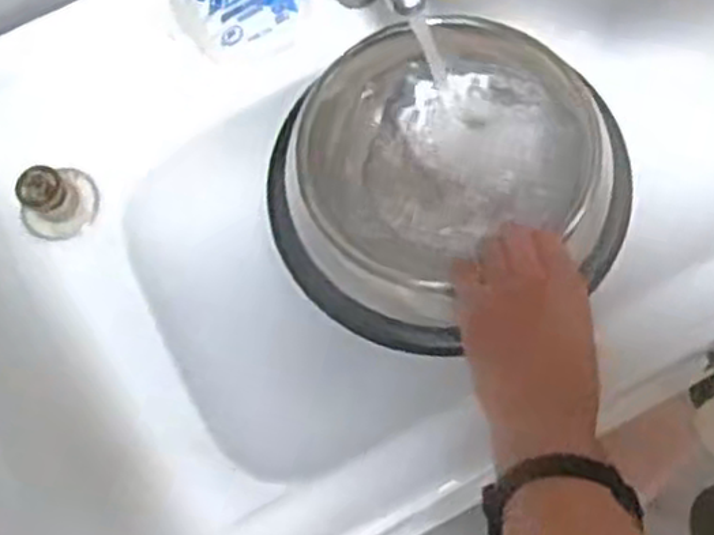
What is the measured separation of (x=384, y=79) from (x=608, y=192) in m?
0.198

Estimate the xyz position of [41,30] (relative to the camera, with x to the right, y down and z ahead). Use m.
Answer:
(-0.252, -0.192, 0.785)

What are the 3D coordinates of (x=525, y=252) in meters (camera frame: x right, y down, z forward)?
(0.108, -0.010, 0.609)

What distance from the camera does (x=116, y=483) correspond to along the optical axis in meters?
0.720

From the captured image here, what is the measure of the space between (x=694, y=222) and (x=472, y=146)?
0.188m

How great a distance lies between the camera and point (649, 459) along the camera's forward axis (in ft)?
4.576

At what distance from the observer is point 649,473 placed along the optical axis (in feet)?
4.556

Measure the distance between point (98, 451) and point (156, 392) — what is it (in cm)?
6.0

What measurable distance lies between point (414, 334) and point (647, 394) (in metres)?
0.628

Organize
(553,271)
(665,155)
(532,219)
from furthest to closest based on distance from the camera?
(665,155) > (532,219) > (553,271)

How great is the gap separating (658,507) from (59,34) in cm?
104.7

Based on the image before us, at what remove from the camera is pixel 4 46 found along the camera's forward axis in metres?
0.778

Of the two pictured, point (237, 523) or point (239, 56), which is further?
point (239, 56)

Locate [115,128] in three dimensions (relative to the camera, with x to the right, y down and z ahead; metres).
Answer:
(-0.199, -0.117, 0.811)

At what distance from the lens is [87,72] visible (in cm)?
80.1

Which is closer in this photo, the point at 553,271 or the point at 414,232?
the point at 553,271

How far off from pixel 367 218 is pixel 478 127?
115 millimetres

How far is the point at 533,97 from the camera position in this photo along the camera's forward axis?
2.384 ft

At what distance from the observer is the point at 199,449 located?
0.745m

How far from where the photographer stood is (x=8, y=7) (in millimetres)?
751

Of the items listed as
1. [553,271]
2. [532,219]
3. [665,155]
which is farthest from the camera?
[665,155]

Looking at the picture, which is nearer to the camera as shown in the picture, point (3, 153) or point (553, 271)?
point (553, 271)

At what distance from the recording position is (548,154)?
0.713m
